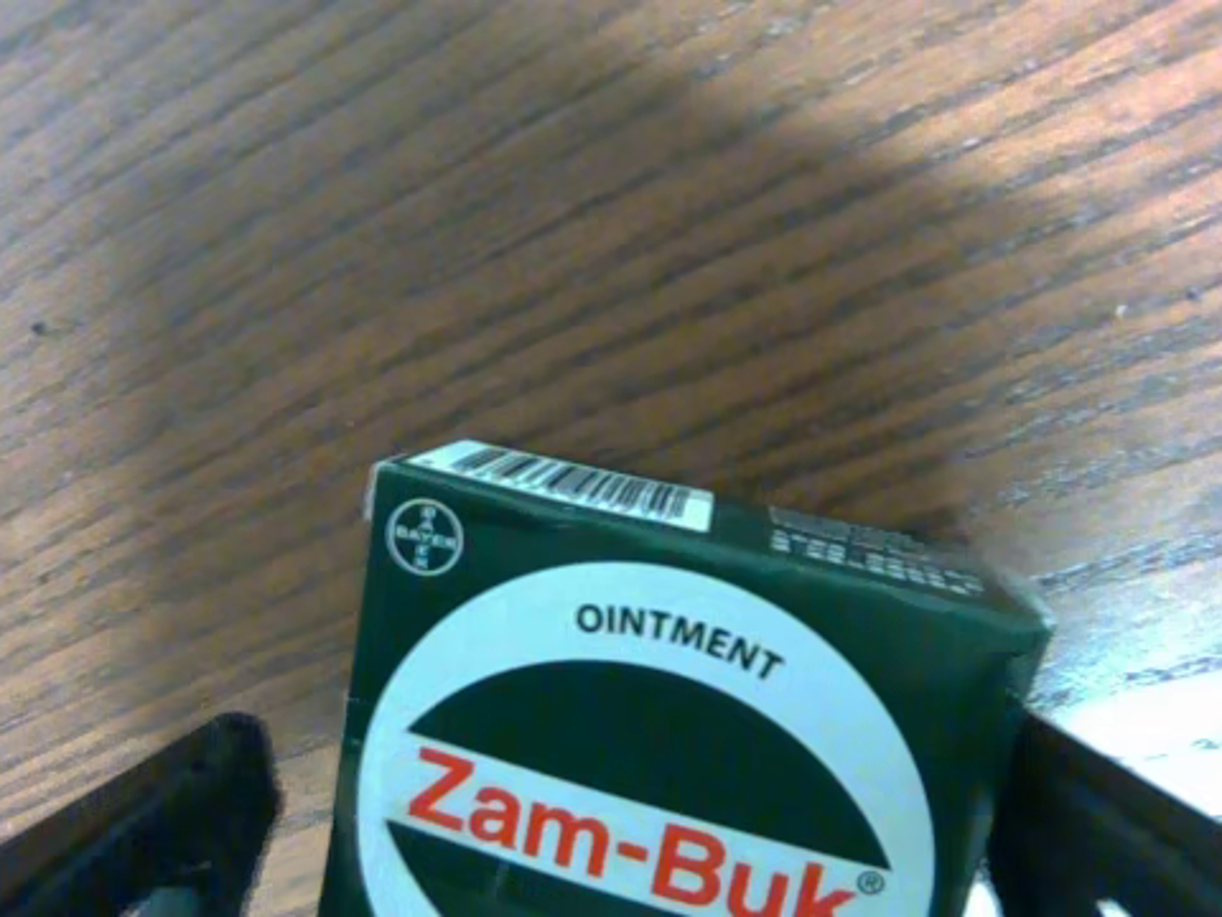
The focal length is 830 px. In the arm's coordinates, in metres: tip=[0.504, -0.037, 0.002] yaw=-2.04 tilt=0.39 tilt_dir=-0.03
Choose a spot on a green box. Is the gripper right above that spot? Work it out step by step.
Green box: at (691, 683)
Where the gripper would land: (596, 752)
Error right in the image ≈ 0.012 m
Error up in the image ≈ 0.017 m
Image right, in the arm's axes = (cos(yaw), sin(yaw)) = (cos(-2.04), sin(-2.04)) = (-0.452, -0.892)
Image up, in the arm's axes = (-sin(yaw), cos(yaw)) = (0.892, -0.452)
Move = error right × image right + error up × image up = 0.012 × (-0.452, -0.892) + 0.017 × (0.892, -0.452) = (0.010, -0.018) m
Target = tip + move = (0.504, -0.037) + (0.010, -0.018) = (0.514, -0.055) m
Length of the move = √(0.010² + (-0.018)²) = 0.021 m
Lined up (within 0.02 m)? 0.021 ≥ 0.02, so no
